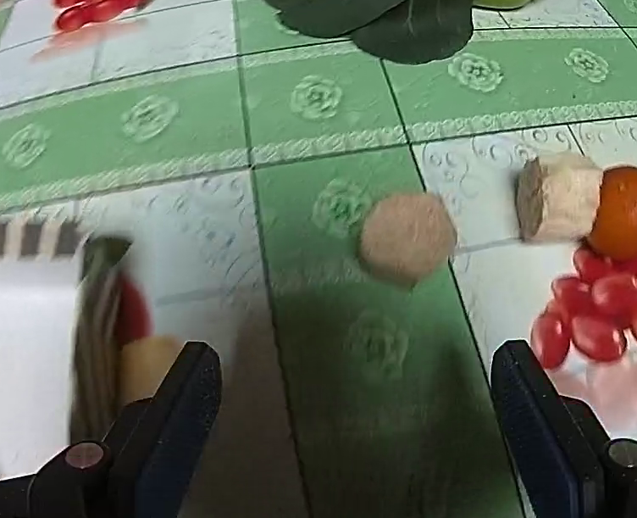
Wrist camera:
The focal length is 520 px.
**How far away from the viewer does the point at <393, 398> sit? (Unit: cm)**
14.8cm

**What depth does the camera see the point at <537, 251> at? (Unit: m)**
0.166m

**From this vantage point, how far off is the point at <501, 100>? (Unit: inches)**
7.7in

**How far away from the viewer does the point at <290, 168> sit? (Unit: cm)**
18.4cm

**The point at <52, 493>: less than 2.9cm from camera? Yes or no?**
No

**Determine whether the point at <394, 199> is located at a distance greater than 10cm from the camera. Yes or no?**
Yes

